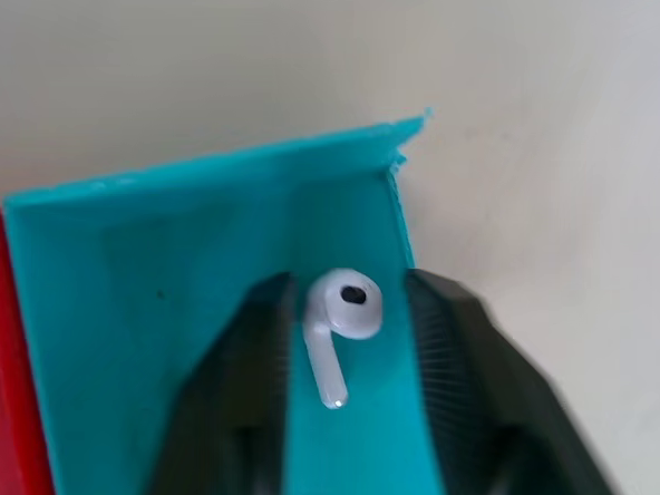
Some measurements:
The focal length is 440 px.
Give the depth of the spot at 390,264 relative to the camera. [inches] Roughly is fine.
5
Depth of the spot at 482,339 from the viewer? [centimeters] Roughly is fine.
7
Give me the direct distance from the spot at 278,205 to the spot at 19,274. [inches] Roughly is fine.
2
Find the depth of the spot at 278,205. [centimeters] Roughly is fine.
11
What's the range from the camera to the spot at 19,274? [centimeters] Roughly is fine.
8
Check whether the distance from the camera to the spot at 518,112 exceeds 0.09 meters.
Yes
